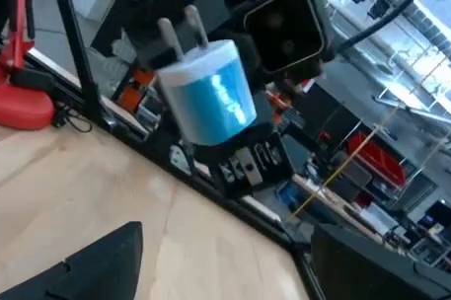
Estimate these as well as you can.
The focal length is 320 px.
Distance from the claw tips to the adapter @ (207, 83) is estimated at 6 cm.
